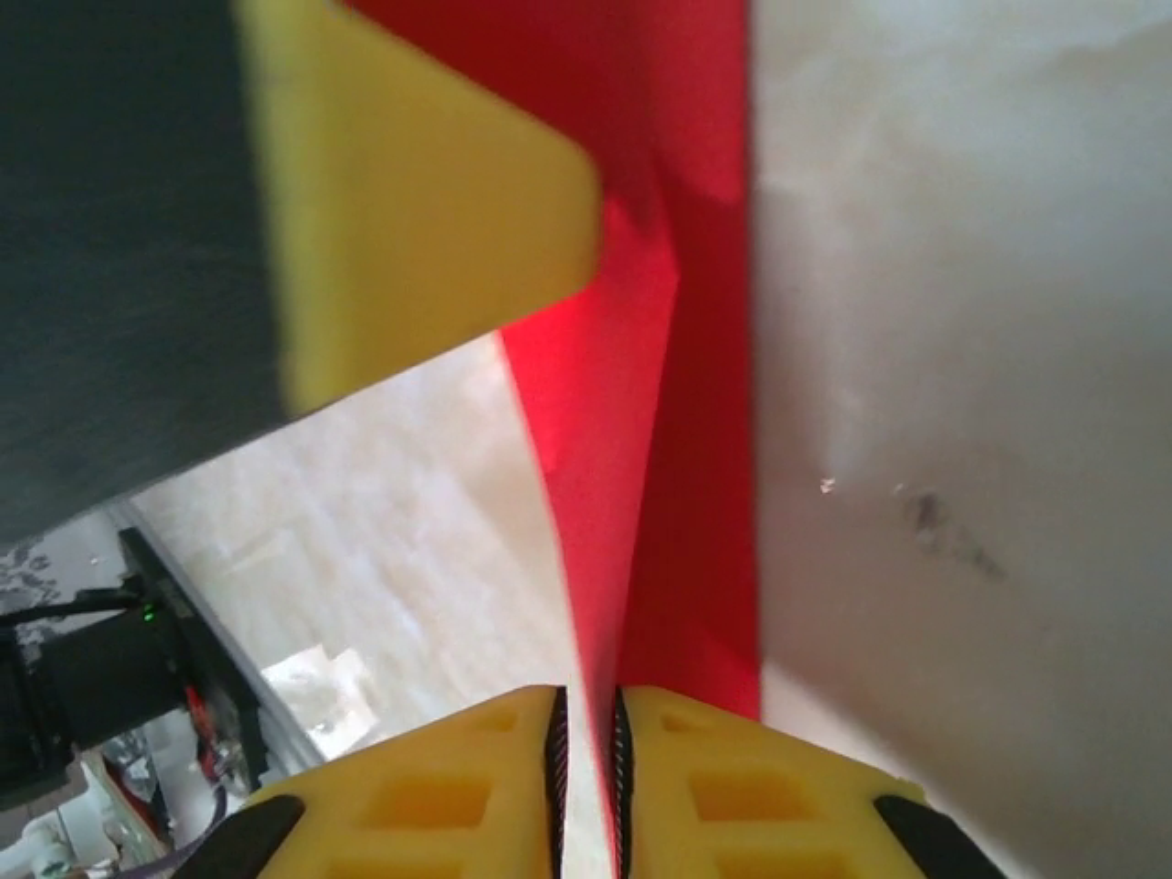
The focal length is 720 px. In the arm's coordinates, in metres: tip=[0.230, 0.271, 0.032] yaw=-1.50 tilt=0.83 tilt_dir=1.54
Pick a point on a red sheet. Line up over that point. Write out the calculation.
Red sheet: pixel (632, 370)
Where the gripper would land: (695, 649)
Offset right in the picture: about -0.014 m
Offset up in the picture: about 0.040 m
Picture right, in the arm's axes = (cos(yaw), sin(yaw)) = (cos(-1.50), sin(-1.50)) = (0.071, -0.997)
Picture up, in the arm's axes = (-sin(yaw), cos(yaw)) = (0.997, 0.071)
Move = offset right * picture right + offset up * picture up = -0.014 * (0.071, -0.997) + 0.040 * (0.997, 0.071) = (0.039, 0.017) m
Goal = tip + move = (0.230, 0.271) + (0.039, 0.017) = (0.269, 0.288) m
Distance to move = sqrt(0.039^2 + 0.017^2) = 0.043 m
Lined up already (within 0.02 m)? 0.043 >= 0.02, so no
